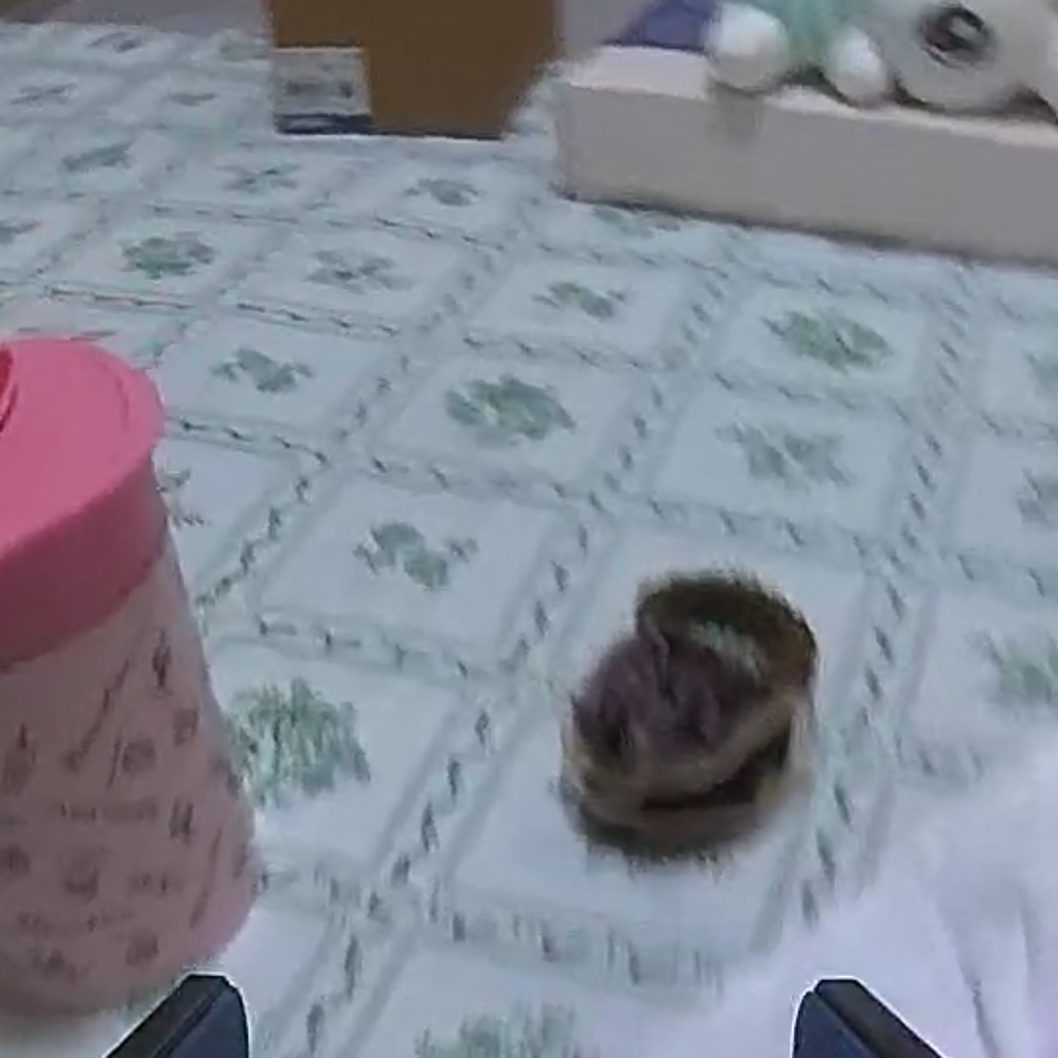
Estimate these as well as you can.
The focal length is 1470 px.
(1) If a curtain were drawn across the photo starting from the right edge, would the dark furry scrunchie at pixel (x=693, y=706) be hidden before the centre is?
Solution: yes
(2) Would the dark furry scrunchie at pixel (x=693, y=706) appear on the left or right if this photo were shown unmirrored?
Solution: right
